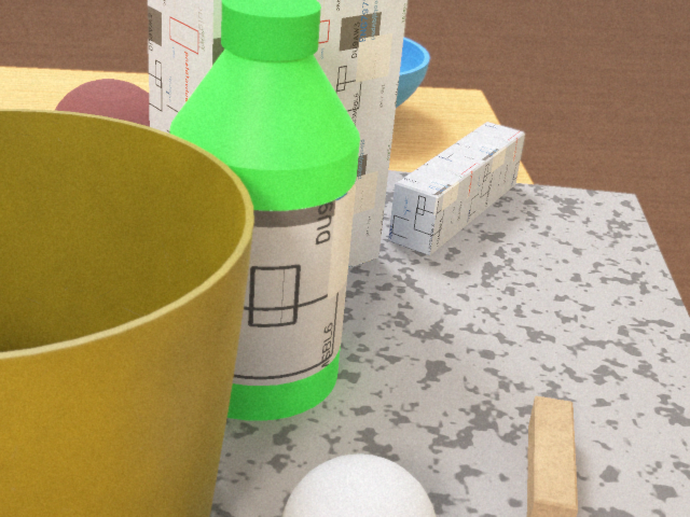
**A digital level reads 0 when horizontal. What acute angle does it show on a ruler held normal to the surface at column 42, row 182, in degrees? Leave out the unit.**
5

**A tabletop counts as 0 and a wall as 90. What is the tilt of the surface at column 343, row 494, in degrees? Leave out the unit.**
23

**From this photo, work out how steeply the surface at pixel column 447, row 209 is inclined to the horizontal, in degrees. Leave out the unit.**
90

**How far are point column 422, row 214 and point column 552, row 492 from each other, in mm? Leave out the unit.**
173

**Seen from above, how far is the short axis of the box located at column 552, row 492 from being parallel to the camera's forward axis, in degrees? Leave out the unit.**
80

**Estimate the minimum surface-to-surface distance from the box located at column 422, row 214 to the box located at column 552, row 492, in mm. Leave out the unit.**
121

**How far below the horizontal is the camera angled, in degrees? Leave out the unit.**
29

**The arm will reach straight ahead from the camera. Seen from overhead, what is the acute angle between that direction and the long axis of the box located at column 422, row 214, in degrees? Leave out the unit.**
29

